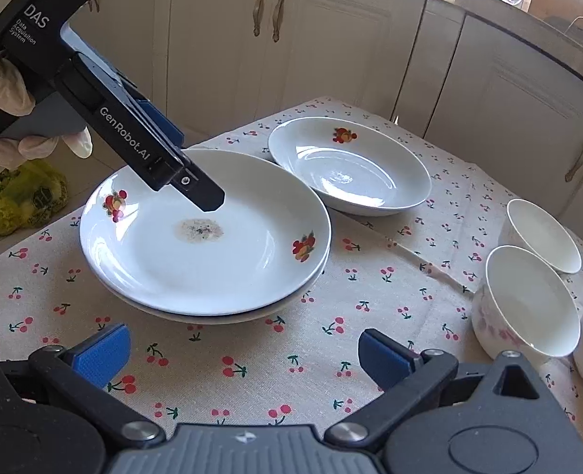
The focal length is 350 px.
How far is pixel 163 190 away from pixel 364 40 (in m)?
0.636

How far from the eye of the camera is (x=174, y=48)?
3.188 ft

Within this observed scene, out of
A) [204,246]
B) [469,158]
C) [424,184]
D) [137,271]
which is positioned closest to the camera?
[137,271]

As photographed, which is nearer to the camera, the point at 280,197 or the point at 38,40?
the point at 38,40

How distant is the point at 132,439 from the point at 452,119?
79.9 centimetres

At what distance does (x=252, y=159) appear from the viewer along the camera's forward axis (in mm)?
308

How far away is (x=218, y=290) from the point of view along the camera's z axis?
232 millimetres

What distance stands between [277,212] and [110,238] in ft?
0.441

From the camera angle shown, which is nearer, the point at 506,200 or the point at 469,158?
the point at 506,200

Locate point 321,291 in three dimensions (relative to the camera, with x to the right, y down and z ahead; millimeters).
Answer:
(22, 40, 262)

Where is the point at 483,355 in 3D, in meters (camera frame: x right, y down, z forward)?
(0.157, 0.092, 0.243)

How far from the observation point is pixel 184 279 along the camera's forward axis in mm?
234

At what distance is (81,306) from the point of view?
0.207 m

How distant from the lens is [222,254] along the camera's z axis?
0.839 ft

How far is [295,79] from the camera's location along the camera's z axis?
0.840 meters

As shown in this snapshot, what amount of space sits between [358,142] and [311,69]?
0.476m

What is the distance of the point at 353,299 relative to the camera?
0.262 m

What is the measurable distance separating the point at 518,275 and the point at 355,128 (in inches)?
10.37

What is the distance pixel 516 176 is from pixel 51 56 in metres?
0.818

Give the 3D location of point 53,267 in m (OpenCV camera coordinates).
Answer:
(-0.180, 0.023, 0.225)

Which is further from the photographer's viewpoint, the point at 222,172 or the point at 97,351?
the point at 222,172

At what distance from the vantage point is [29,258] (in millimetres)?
223

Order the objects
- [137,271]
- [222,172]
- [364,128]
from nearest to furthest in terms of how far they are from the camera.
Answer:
[137,271] < [222,172] < [364,128]
